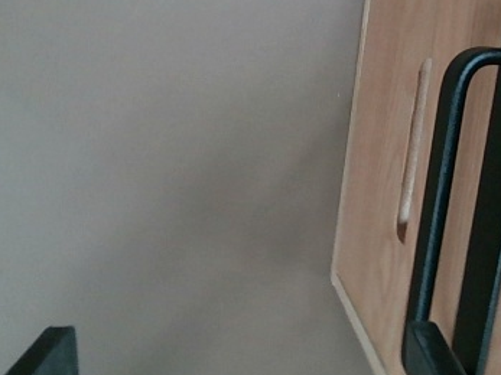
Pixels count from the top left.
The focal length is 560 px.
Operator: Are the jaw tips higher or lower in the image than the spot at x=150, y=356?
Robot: Higher
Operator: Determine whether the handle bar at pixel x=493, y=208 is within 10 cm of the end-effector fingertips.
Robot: No
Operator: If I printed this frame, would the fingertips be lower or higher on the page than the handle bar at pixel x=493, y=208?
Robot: Lower
